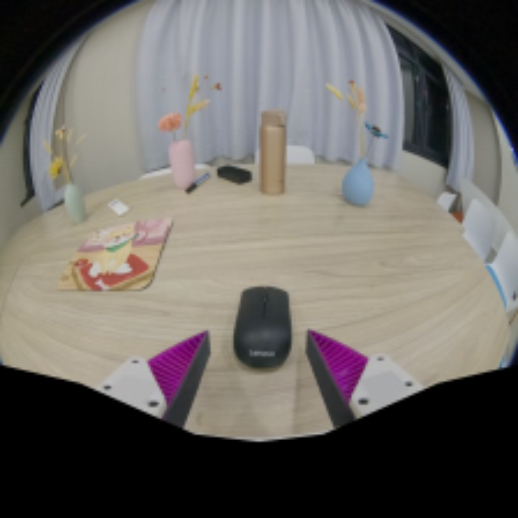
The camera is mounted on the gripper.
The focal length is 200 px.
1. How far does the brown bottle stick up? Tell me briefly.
Its top is 20.2 cm up.
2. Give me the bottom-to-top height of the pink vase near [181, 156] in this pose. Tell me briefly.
It's 14.0 cm tall.
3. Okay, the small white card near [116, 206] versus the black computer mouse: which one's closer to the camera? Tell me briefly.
The closer one is the black computer mouse.
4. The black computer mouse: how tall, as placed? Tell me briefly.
Its top is 3.5 cm up.
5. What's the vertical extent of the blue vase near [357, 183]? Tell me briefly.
It's 11.1 cm tall.
